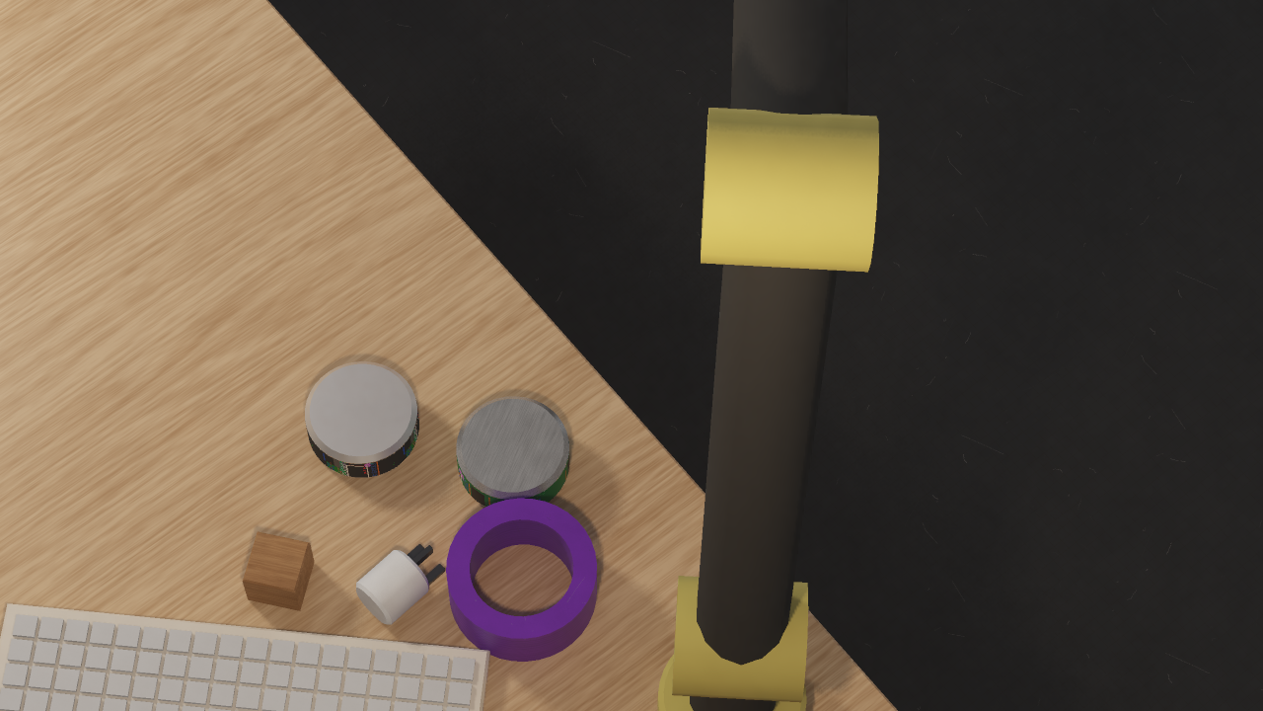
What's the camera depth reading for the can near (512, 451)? 7.2 ft.
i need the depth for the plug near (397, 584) 7.0 ft.
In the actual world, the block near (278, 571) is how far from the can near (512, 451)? 0.6 ft.
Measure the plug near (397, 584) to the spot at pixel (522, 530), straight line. 0.3 ft.
